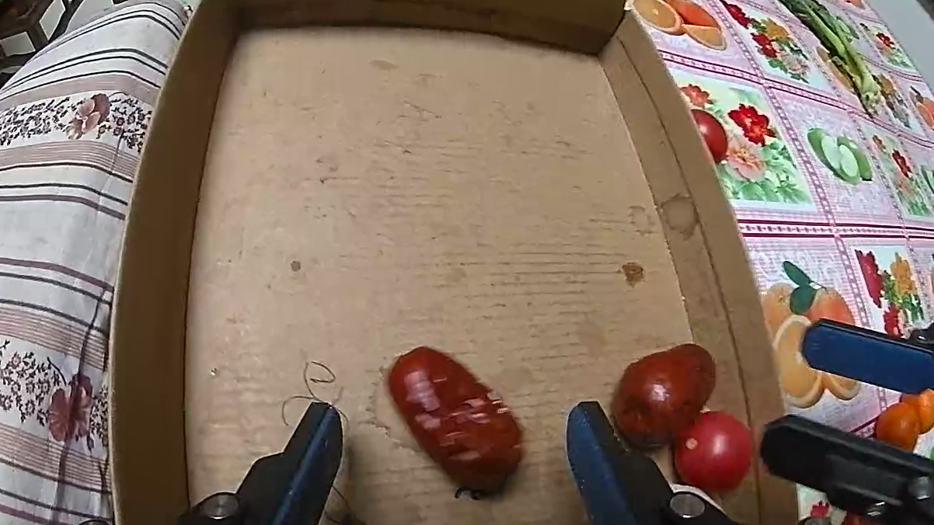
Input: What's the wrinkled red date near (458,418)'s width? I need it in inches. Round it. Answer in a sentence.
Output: The wrinkled red date near (458,418) has a width of 1 inch.
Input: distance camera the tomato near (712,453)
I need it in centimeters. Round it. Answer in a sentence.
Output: Seen from the camera, the tomato near (712,453) lies at a depth of 14 centimeters.
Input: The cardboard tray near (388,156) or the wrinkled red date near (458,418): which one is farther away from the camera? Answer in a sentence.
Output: Of the two, the cardboard tray near (388,156) and the wrinkled red date near (458,418), the farther is the cardboard tray.
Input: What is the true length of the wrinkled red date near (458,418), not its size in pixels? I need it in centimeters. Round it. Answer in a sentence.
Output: Tip to tip, the wrinkled red date near (458,418) measures about 5 centimeters.
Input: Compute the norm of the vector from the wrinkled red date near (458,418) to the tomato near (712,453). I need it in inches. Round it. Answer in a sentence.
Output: A string stretched from the wrinkled red date near (458,418) to the tomato near (712,453) would measure 4 inches.
